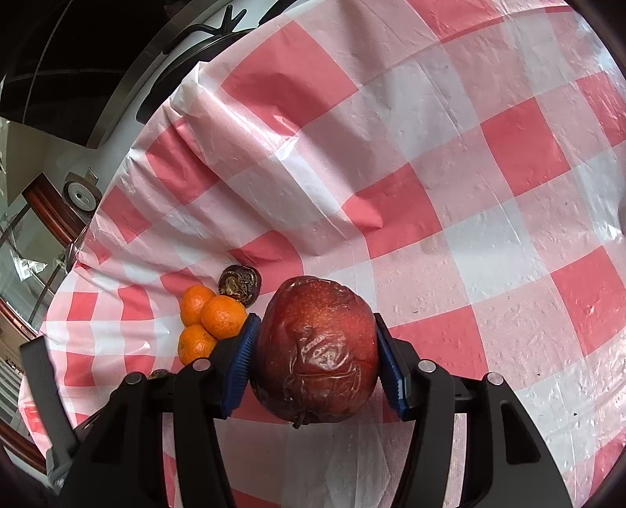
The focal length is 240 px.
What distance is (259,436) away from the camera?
124mm

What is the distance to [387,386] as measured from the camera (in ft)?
0.264

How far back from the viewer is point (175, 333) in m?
0.256

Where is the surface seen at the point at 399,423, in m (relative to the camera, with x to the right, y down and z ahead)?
(0.043, 0.082, 0.094)

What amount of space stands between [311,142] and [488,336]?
14.8cm

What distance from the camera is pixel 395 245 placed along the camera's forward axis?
0.549ft

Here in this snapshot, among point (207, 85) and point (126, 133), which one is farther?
point (126, 133)

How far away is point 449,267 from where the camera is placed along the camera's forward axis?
136 mm

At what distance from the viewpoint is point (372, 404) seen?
109 mm

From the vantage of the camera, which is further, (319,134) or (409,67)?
(319,134)

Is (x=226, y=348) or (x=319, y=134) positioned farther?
(x=319, y=134)

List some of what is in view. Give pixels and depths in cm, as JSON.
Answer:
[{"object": "dark fruit", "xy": [240, 284], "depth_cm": 20.4}, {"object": "oranges", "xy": [222, 317], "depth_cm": 17.6}, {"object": "wrinkled red apple", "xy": [317, 347], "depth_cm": 8.1}]

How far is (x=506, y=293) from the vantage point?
0.341ft

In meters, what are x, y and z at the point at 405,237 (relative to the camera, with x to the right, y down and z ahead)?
(0.066, -0.016, 0.164)

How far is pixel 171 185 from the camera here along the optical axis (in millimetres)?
154

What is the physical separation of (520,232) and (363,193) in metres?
0.113

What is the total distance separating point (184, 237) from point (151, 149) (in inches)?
3.41

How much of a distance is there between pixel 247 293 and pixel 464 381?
17.8 cm
